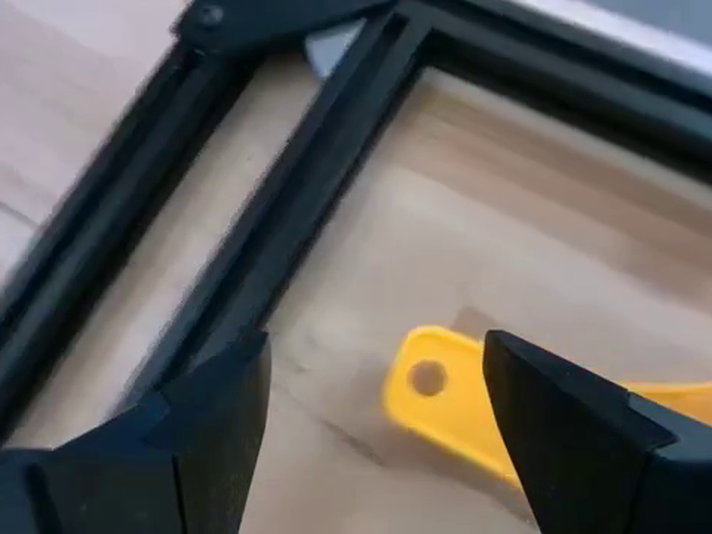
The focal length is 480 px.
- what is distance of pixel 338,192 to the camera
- 0.157 meters
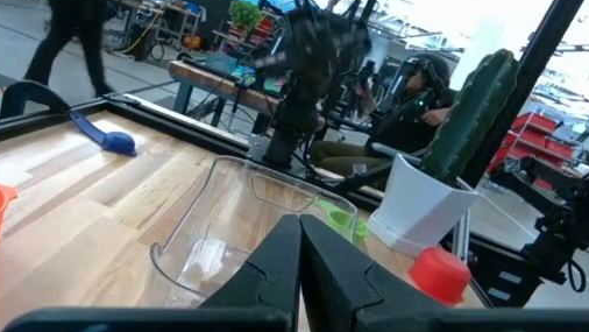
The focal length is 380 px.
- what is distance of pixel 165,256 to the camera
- 0.395 meters
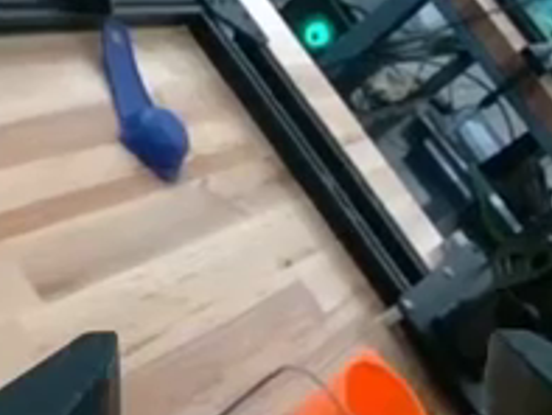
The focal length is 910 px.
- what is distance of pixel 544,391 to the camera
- 0.092 meters
